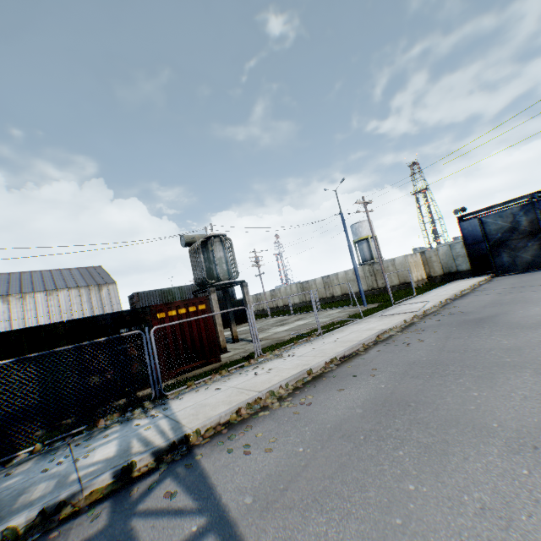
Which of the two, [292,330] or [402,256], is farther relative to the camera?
[402,256]

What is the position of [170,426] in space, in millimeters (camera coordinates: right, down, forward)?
(-2194, 3417, 5926)

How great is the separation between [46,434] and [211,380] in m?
4.53

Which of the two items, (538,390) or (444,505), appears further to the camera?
(538,390)

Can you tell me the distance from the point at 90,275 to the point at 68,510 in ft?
191

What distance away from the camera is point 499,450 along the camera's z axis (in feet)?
10.9

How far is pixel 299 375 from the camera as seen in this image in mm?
7605

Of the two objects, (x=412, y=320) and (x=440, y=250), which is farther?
(x=440, y=250)

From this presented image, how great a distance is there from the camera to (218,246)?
15344 mm

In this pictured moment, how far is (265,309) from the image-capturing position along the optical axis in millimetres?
45438

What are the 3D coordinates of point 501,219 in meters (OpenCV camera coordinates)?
(20.77, -4.59, 24.30)

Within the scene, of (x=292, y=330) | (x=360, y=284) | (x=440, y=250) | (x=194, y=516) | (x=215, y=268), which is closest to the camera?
(x=194, y=516)

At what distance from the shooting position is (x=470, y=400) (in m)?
4.64

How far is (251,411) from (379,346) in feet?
17.5

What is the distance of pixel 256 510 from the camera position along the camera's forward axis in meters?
3.25

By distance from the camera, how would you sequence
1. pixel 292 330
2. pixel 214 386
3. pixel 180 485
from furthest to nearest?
pixel 292 330 > pixel 214 386 > pixel 180 485

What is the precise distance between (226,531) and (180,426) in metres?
3.13

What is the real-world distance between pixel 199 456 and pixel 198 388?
3.88m

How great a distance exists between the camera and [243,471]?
161 inches

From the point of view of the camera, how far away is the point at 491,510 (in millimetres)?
2592

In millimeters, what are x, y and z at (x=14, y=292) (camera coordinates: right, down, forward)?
(-39408, 3322, 41688)

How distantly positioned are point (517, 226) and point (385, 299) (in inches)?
543

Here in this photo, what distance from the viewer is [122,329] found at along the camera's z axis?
9.88m
